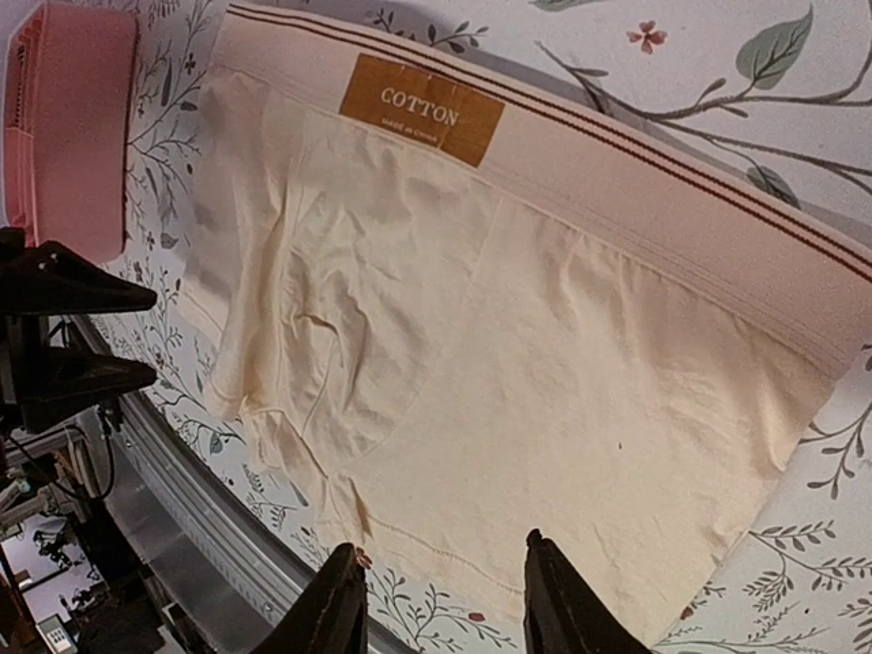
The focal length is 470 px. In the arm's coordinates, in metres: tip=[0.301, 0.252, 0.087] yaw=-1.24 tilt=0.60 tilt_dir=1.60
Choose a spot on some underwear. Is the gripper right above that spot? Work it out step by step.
Underwear: pixel (500, 319)
Spot straight below the gripper: (566, 418)
Offset right in the image ≈ -0.026 m
Offset up in the image ≈ 0.032 m
Image right, in the arm's axes = (cos(yaw), sin(yaw)) = (cos(-1.24), sin(-1.24)) = (0.325, -0.946)
Image up, in the arm's axes = (-sin(yaw), cos(yaw)) = (0.946, 0.325)
Move = offset right × image right + offset up × image up = -0.026 × (0.325, -0.946) + 0.032 × (0.946, 0.325) = (0.022, 0.035) m
Target = tip + move = (0.301, 0.252) + (0.022, 0.035) = (0.323, 0.287) m
Distance to move = √(0.022² + 0.035²) = 0.041 m
Lined up (within 0.02 m)? 0.041 ≥ 0.02, so no
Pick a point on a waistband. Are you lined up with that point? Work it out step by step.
Waistband: pixel (686, 218)
Spot straight below the gripper: (566, 418)
Offset right in the image ≈ 0.035 m
Offset up in the image ≈ 0.071 m
Image right, in the arm's axes = (cos(yaw), sin(yaw)) = (cos(-1.24), sin(-1.24)) = (0.325, -0.946)
Image up, in the arm's axes = (-sin(yaw), cos(yaw)) = (0.946, 0.325)
Move = offset right × image right + offset up × image up = 0.035 × (0.325, -0.946) + 0.071 × (0.946, 0.325) = (0.079, -0.010) m
Target = tip + move = (0.301, 0.252) + (0.079, -0.010) = (0.380, 0.242) m
Distance to move = √(0.079² + (-0.010)²) = 0.080 m
Lined up (within 0.02 m)? 0.080 ≥ 0.02, so no
